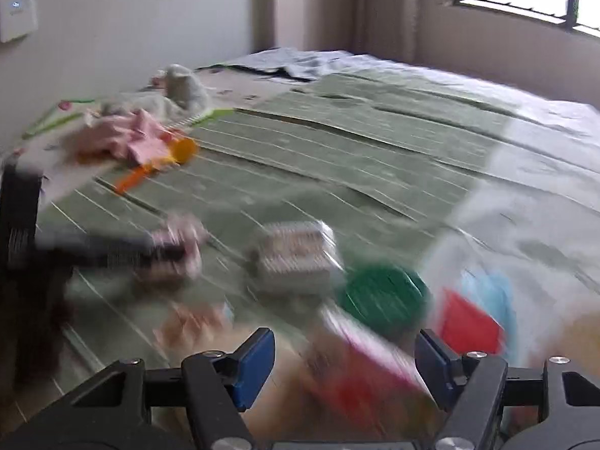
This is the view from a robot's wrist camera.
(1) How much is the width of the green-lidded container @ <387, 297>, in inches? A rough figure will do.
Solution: roughly 2 in
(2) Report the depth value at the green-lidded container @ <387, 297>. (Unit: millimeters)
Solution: I'd say 251 mm.
